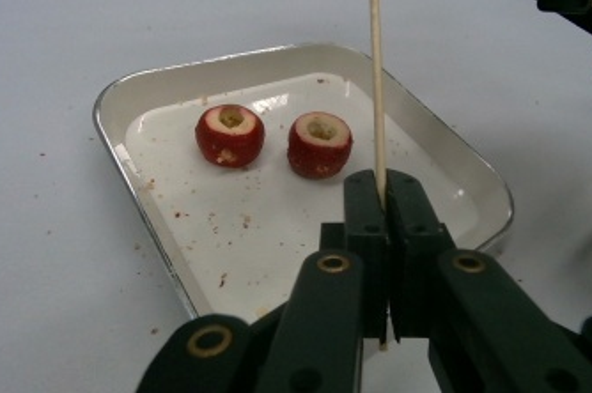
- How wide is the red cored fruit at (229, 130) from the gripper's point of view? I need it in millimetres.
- about 28 millimetres
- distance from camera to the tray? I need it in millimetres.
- about 155 millimetres
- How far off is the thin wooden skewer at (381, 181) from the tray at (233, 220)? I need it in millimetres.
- about 84 millimetres
